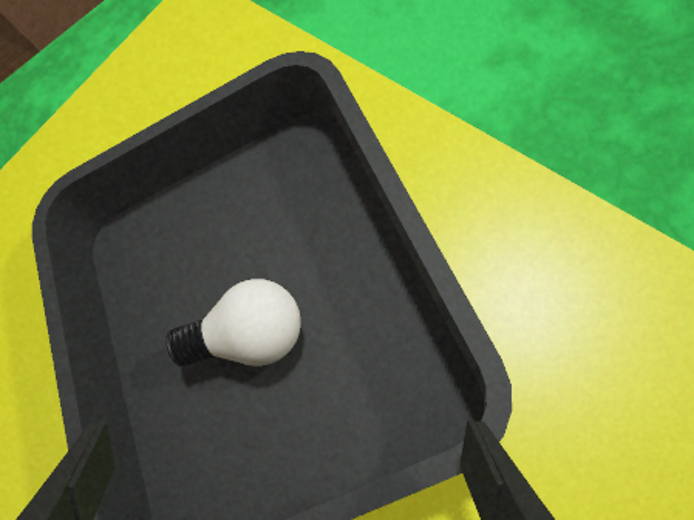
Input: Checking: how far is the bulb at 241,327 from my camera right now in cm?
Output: About 20 cm.
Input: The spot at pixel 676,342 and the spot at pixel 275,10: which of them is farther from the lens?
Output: The spot at pixel 275,10.
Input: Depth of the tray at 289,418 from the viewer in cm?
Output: About 21 cm.
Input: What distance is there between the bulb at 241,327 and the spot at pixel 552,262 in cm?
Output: About 13 cm.
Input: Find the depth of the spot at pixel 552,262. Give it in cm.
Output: About 22 cm.
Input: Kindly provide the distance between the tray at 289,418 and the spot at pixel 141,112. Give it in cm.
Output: About 20 cm.
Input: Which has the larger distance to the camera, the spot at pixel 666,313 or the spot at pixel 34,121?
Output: The spot at pixel 34,121.
